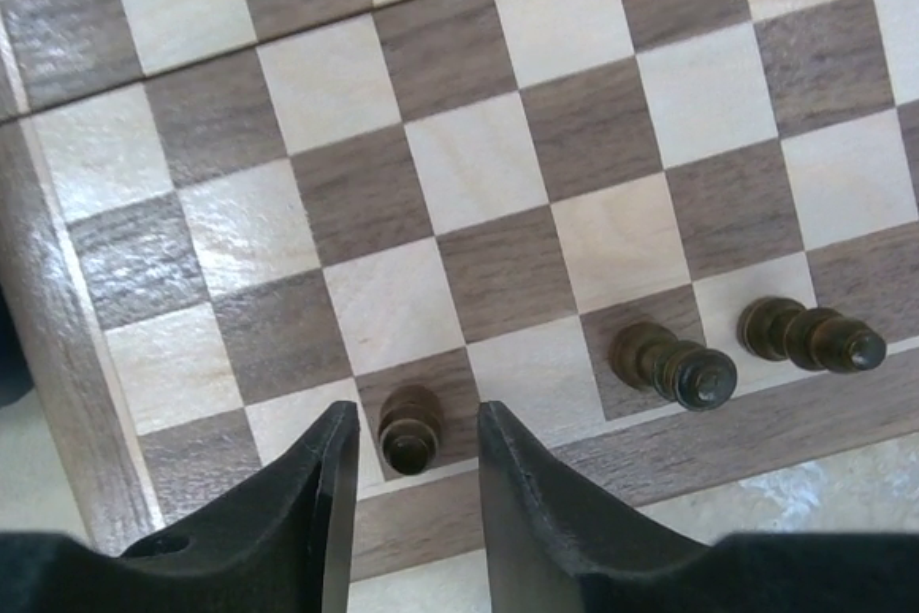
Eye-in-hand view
Q: Is the board at pixel (596,143) inside 13 cm of the manipulator's finger tips?
A: yes
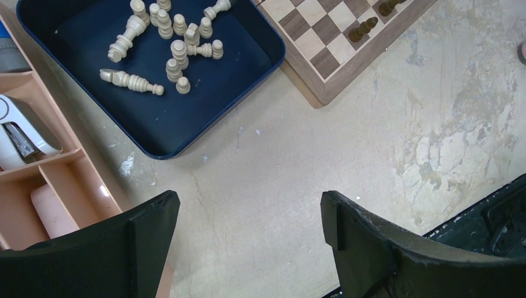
Q: Is the dark brown pawn at pixel (356,33) inside 60 cm of the manipulator's finger tips?
A: yes
